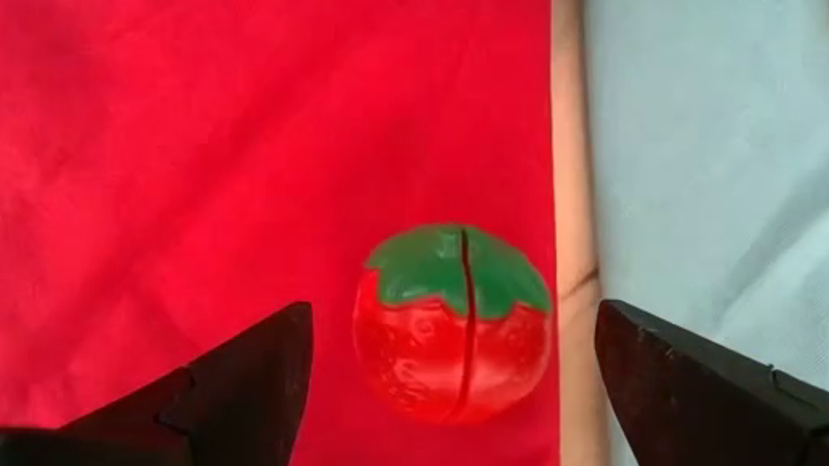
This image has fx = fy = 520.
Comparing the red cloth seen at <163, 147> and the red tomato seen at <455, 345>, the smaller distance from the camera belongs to the red tomato.
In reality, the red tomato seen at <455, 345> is 4.2 centimeters wide.
